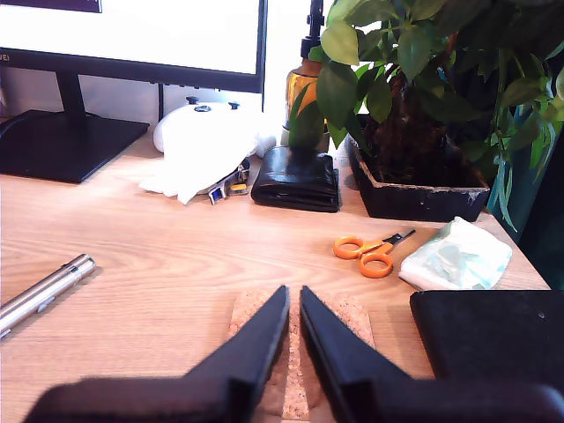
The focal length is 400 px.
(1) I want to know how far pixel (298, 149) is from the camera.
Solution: 19.7 in
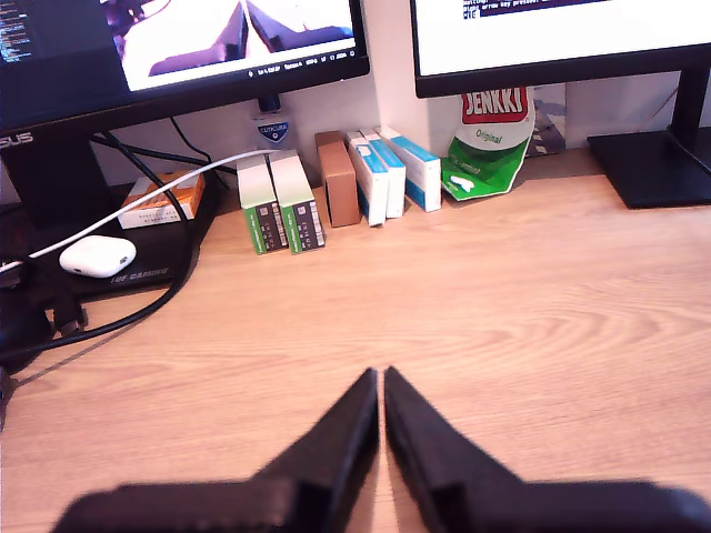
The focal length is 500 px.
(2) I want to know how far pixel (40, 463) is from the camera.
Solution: 11.3 in
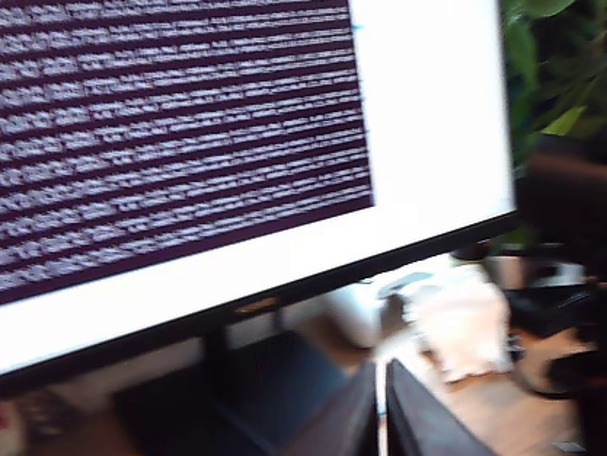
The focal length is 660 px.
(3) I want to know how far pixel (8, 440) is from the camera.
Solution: 19.0 in
